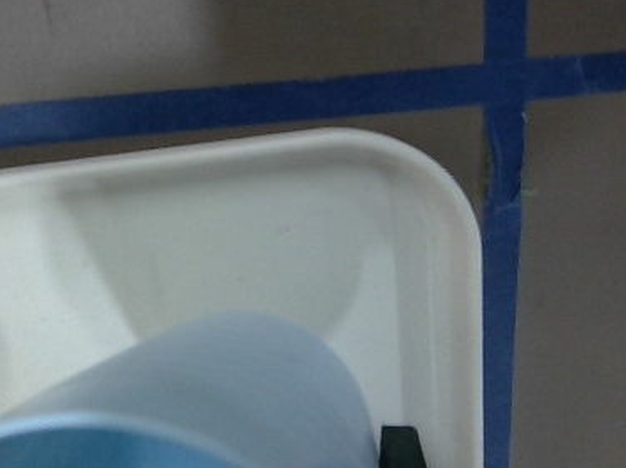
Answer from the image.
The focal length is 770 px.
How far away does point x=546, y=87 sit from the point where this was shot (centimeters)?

18.2

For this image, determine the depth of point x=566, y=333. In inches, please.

8.4

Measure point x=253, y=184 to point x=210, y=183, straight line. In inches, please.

0.4

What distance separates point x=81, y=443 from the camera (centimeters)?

16.6

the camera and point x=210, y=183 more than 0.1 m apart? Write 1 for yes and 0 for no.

1

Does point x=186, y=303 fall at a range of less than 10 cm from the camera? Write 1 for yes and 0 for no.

0

